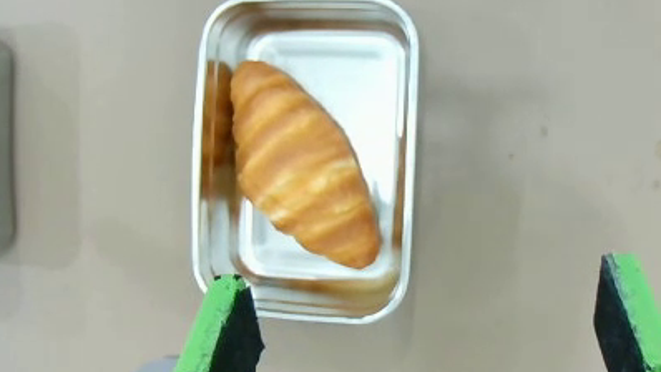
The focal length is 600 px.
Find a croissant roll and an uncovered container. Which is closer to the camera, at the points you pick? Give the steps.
Croissant roll: pixel (294, 160), depth ≈ 34.8 cm
Uncovered container: pixel (346, 45), depth ≈ 38.5 cm
Depths: 34.8 < 38.5
Closer to the camera: croissant roll
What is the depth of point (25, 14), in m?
0.40
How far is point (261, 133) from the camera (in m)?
0.35
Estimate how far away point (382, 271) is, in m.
0.38
